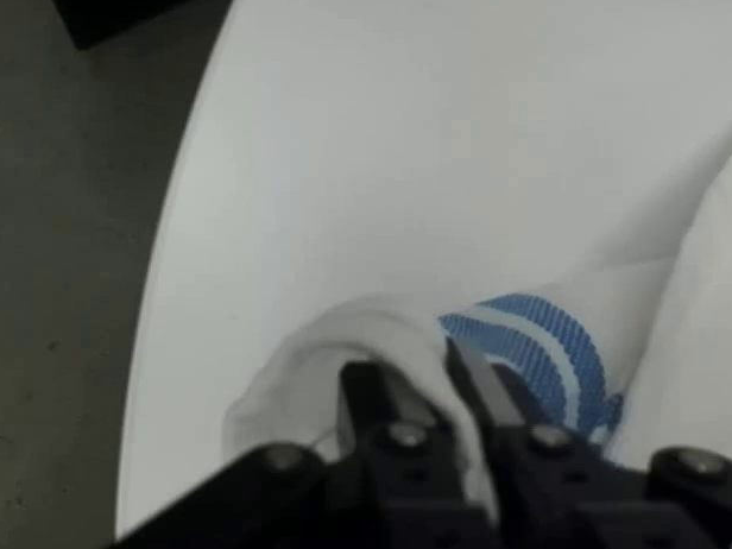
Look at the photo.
3D dist the spot at (428, 256) to the spot at (543, 537):
161 millimetres.
3D distance between the spot at (115, 57) and the spot at (94, 166):
131 millimetres.
range to the spot at (115, 57):
1004 millimetres.
the spot at (543, 537) camera range:
117 millimetres.
distance between the spot at (592, 460) and the spot at (562, 0):
194 millimetres.
depth at the spot at (131, 63):
1006 millimetres.
camera range to the spot at (94, 166):
997 millimetres.
